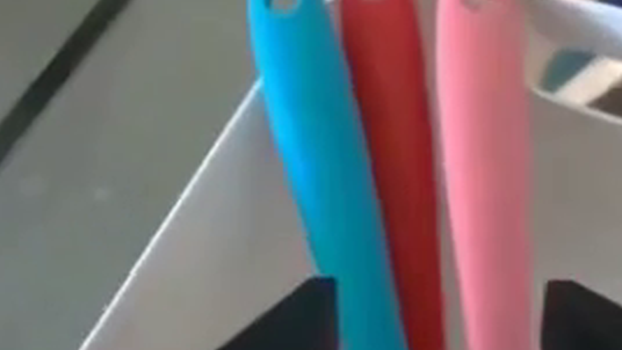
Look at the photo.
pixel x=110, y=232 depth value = 132 cm
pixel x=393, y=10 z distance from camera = 15 cm
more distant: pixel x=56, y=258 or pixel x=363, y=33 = pixel x=56, y=258
